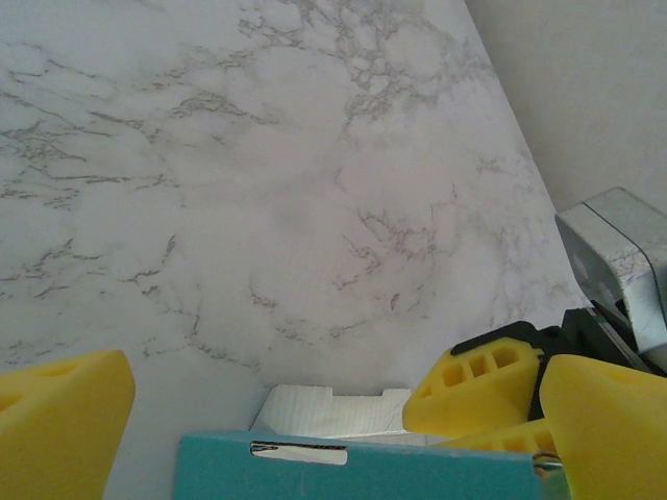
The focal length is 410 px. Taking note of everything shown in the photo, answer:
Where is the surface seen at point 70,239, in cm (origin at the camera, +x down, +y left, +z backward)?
(-0.3, 9.7, -15.0)

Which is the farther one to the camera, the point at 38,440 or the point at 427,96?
the point at 427,96

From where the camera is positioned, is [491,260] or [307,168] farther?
[491,260]

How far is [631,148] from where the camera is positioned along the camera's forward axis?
0.537 meters

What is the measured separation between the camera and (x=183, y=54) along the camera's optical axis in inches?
8.23

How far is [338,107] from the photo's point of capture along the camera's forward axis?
28.7cm

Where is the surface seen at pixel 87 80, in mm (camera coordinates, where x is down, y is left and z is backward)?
(-71, 104, -171)

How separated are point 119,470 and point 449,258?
267 millimetres

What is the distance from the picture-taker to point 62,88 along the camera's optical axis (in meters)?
0.163

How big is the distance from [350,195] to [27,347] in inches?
7.45

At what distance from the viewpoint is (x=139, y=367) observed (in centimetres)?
15.4

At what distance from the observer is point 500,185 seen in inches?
17.97

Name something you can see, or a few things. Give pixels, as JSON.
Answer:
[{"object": "box", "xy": [354, 470]}]

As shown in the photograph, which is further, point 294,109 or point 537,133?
point 537,133

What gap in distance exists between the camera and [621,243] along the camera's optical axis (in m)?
0.122

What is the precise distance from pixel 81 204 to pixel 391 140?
0.757 feet

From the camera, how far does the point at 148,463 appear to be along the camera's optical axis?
0.482 feet

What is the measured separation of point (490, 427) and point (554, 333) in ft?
0.169
